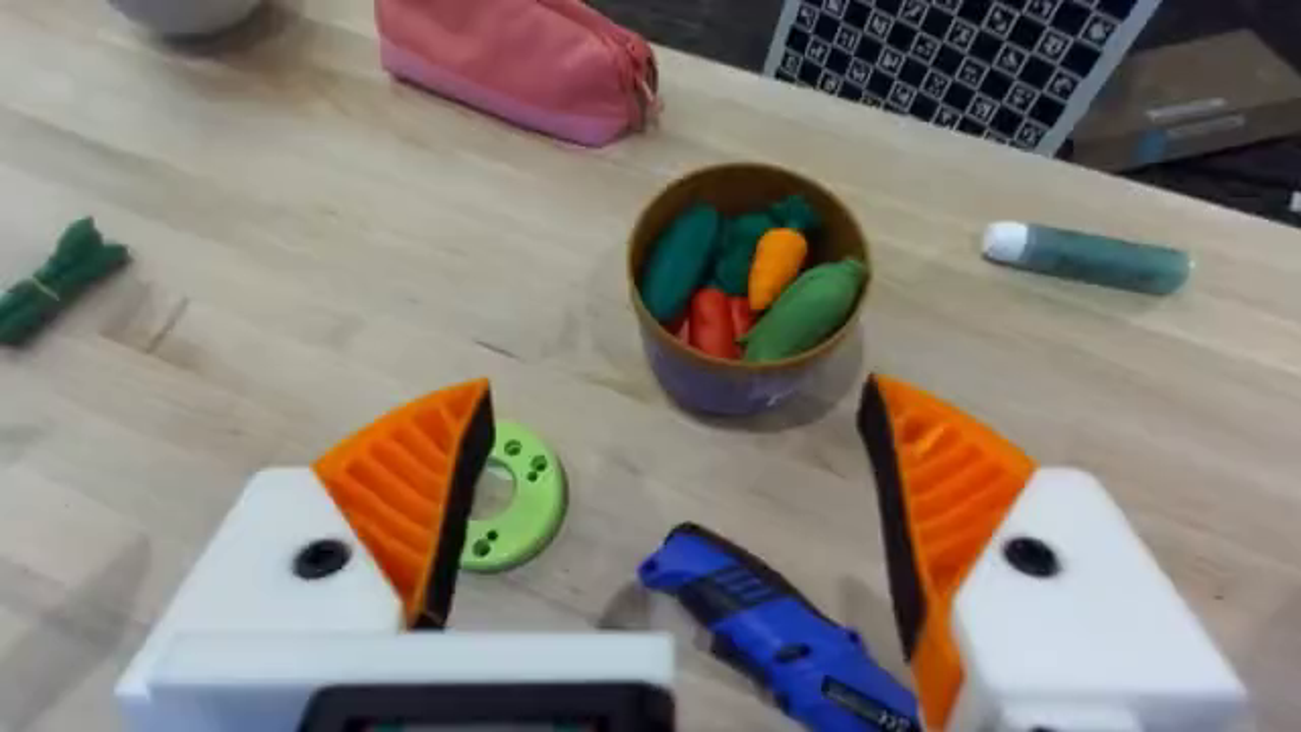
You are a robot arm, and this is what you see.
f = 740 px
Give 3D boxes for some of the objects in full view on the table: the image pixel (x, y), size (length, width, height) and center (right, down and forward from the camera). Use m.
- green plastic ring: [535, 513], [0.085, 0.051, 0.022], [-0.074, 0.082, 0.442] m
- green marker: [1147, 269], [0.133, 0.027, 0.027], [0.304, -0.072, 0.521] m

